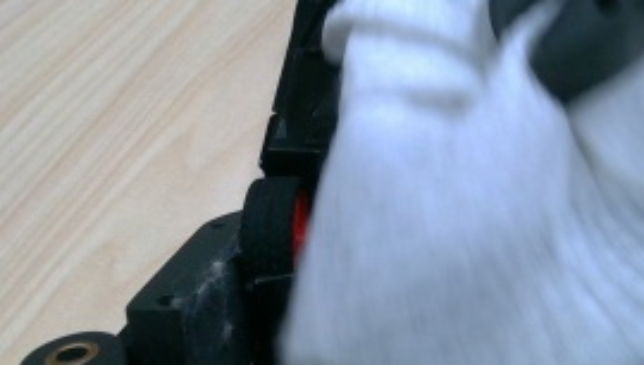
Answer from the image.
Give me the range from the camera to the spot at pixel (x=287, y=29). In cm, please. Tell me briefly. Looks like 18.4 cm.
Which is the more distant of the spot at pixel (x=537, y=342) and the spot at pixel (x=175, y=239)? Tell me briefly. Farther: the spot at pixel (x=175, y=239)
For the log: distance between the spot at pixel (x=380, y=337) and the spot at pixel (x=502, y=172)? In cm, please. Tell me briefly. About 2.7 cm apart.
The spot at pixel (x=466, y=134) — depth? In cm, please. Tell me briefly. Its depth is about 6.9 cm.
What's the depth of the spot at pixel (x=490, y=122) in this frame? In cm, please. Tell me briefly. Estimated at 6.8 cm.
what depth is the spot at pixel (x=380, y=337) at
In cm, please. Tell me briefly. About 6.8 cm.
